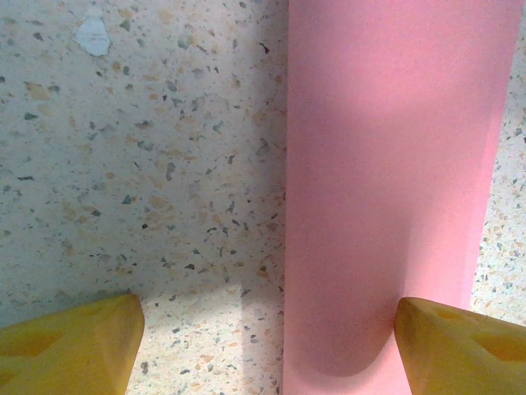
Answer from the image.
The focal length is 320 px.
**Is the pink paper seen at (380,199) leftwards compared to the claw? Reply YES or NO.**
NO

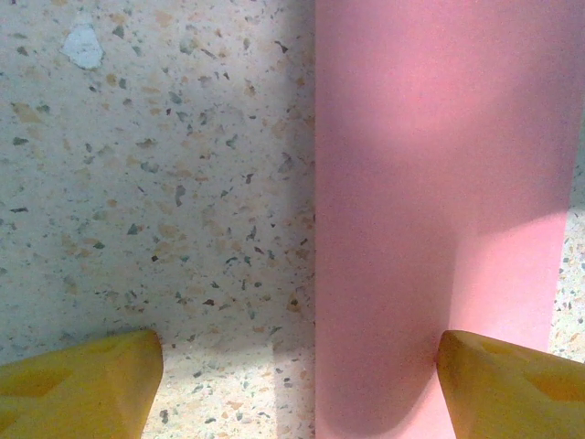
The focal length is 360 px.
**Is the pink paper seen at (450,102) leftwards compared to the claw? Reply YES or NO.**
NO

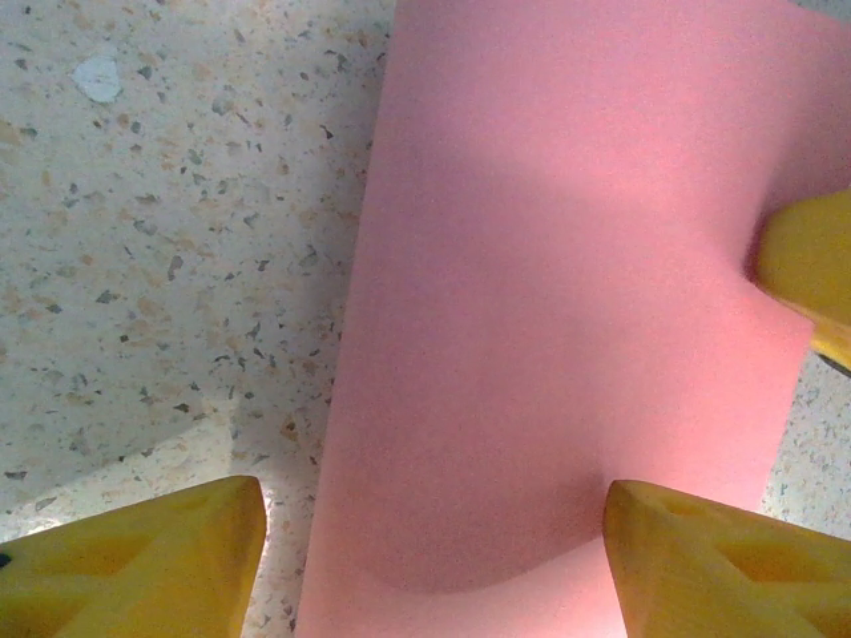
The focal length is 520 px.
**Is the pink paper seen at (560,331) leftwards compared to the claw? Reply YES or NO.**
NO

